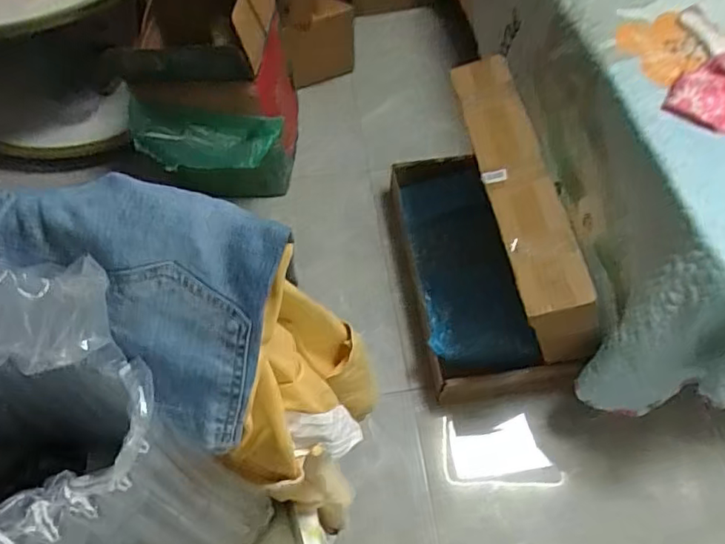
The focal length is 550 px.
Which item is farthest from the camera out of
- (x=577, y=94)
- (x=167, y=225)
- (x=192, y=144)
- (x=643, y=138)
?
(x=192, y=144)

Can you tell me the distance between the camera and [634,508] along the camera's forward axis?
1.067 meters

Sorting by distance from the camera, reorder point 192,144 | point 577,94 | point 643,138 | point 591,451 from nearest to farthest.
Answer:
1. point 643,138
2. point 577,94
3. point 591,451
4. point 192,144

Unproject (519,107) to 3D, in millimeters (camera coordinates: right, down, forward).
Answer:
(300, -315, 1055)

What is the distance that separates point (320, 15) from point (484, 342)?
976 millimetres

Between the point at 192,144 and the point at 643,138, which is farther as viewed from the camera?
the point at 192,144

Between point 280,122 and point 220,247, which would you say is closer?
point 220,247

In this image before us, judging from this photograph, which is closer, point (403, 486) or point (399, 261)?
point (403, 486)

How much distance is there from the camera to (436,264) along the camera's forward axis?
1.247 meters

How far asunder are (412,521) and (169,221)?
920 mm

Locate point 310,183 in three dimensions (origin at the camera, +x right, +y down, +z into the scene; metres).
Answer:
(-0.139, -0.236, 1.472)

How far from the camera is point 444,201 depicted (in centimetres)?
127.0

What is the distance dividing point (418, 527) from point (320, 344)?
0.670 metres

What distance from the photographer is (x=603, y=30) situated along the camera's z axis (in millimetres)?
949

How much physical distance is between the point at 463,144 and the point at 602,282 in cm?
66.6

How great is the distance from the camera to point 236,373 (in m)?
0.359

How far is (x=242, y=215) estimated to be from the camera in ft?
1.108

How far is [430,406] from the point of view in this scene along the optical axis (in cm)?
114.2

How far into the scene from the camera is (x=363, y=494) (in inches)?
42.64

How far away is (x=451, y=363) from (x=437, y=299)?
151mm

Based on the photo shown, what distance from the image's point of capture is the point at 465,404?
111.5cm

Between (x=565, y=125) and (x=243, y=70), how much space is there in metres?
0.638

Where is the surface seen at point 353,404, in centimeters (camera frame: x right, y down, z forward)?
(-1.1, 15.7, 65.5)
